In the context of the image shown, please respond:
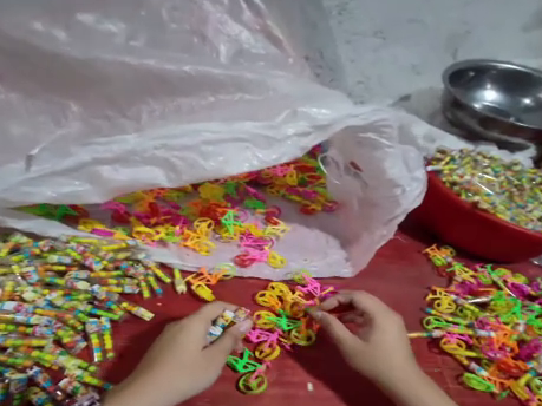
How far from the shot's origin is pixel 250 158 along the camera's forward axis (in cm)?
40.2

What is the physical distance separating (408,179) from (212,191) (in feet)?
0.997

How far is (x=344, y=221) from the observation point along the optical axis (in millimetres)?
690

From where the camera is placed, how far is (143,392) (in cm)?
24.4

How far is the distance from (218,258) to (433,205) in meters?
0.440

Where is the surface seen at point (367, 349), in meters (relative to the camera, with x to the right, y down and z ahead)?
(0.094, 0.187, 0.331)

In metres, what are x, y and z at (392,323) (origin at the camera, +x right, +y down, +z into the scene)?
(0.123, 0.158, 0.348)

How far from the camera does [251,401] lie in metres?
0.339

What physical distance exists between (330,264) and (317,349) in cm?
18.5

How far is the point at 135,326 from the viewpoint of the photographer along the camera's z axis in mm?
393

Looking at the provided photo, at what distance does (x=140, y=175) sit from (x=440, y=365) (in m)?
0.487

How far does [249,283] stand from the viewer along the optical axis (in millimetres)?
496

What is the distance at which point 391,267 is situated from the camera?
61.0cm

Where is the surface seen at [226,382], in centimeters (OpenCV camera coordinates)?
(-4.7, 24.8, 34.7)

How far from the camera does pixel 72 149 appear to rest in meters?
0.422

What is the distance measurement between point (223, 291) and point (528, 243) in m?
0.539

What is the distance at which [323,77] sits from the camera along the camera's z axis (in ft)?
3.723

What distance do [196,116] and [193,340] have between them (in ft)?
1.170
